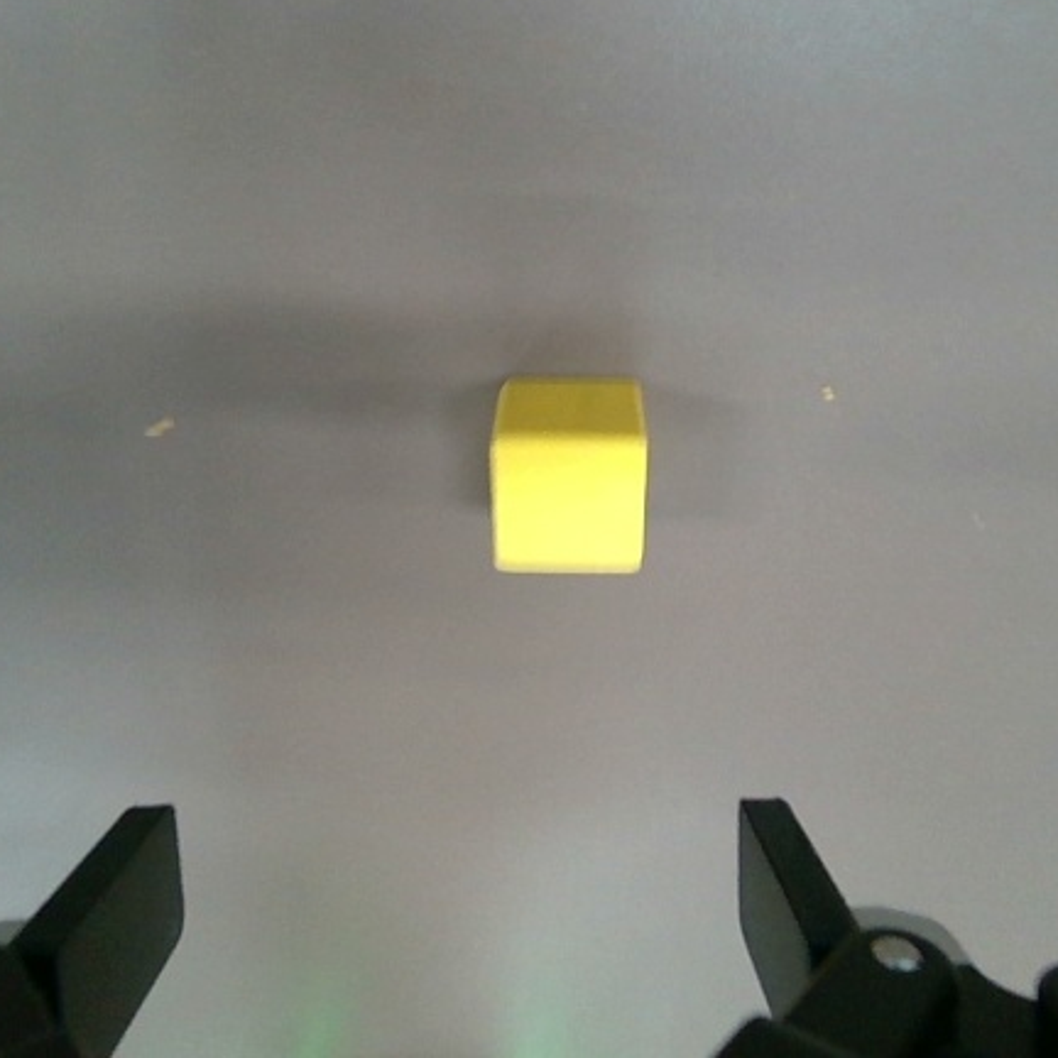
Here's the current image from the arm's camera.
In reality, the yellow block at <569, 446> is 4.9 centimeters wide.
